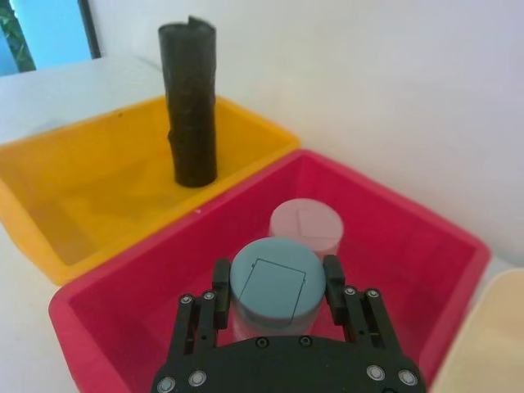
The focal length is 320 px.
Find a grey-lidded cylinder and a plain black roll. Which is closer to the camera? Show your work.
Grey-lidded cylinder: pixel (273, 282), depth: about 15.6 cm
Plain black roll: pixel (192, 102), depth: about 29.1 cm
Compare the depths: 15.6 < 29.1
Answer: grey-lidded cylinder
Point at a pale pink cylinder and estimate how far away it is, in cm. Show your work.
Position in the image: (304, 229)
Endpoints: (274, 209), (341, 238)
Apparent span = sqrt((341 - 274)^2 + (238 - 209)^2) = 73 px
True span: about 4.9 cm
Depth = focal length * true span / apparent span = 320 * 4.9 / 73 = 21.5 cm
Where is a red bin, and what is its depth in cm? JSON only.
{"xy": [393, 220], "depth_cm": 27.1}
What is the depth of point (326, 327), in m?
0.250
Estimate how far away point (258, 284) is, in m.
0.156
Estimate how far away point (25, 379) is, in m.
0.211
